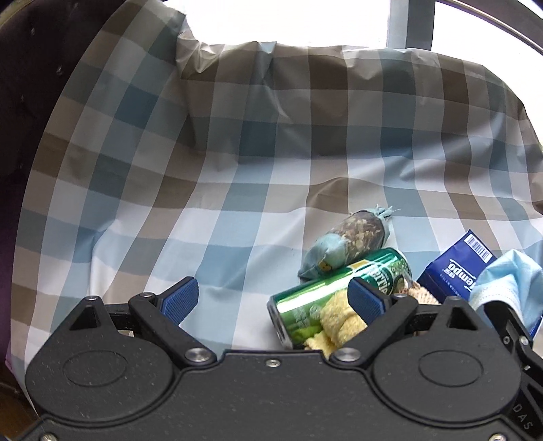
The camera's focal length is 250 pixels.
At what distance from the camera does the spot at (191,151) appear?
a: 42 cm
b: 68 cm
a: 42 cm
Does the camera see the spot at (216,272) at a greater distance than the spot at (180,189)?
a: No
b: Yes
a: No
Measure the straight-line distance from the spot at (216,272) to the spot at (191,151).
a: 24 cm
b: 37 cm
a: 24 cm
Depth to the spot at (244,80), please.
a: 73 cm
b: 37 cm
b: 37 cm
